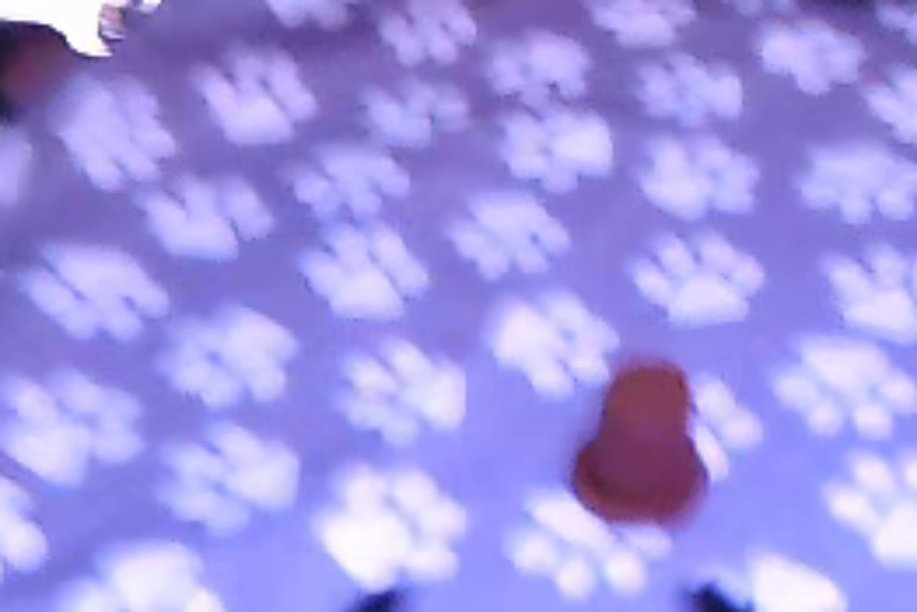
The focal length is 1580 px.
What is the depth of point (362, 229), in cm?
43.9
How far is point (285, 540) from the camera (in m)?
0.358
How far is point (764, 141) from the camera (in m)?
0.458
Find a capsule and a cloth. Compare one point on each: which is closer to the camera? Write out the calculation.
Capsule: pixel (638, 435), depth: about 34.1 cm
Cloth: pixel (218, 340), depth: about 40.9 cm
Compare the depths: 34.1 < 40.9
Closer: capsule
